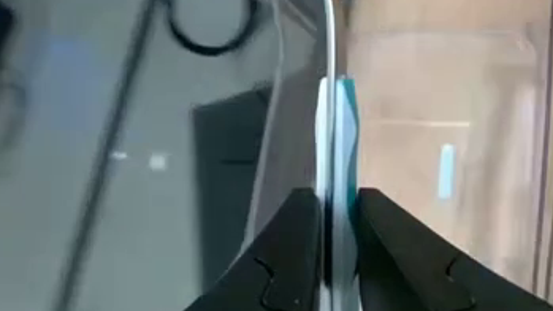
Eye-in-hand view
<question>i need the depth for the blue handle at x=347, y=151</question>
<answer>10.0 centimetres</answer>
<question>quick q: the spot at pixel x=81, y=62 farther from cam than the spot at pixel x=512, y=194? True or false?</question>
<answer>True</answer>
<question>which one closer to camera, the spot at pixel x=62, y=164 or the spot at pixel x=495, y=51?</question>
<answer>The spot at pixel x=495, y=51</answer>
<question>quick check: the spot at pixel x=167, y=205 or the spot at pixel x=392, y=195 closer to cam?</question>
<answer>The spot at pixel x=392, y=195</answer>
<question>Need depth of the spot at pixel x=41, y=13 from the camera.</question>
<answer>210.7 centimetres</answer>
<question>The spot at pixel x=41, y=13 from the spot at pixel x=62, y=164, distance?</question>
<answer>70.2 centimetres</answer>
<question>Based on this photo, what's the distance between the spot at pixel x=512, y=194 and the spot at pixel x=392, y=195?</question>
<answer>8.2 centimetres</answer>
